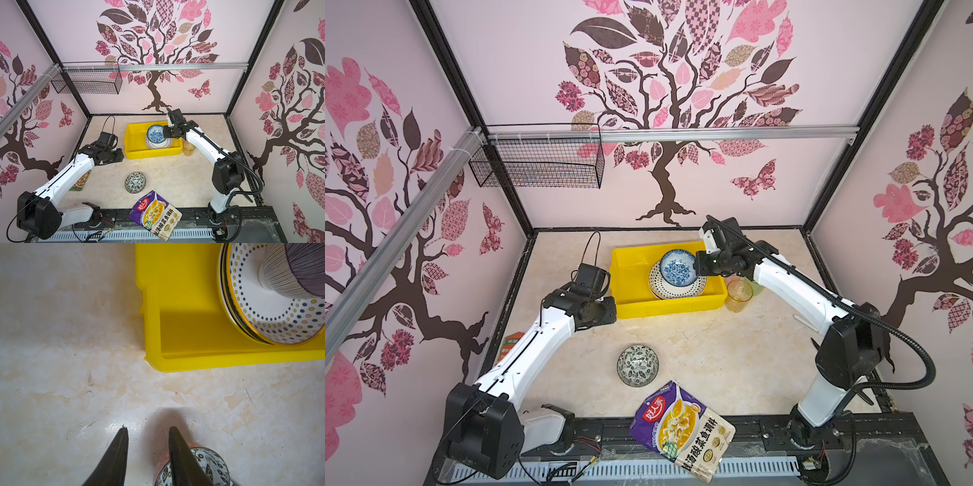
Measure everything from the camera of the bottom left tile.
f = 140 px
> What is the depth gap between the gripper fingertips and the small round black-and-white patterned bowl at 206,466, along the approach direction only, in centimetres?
6.0 cm or so.
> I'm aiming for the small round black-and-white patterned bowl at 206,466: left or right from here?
For the small round black-and-white patterned bowl at 206,466, it's right.
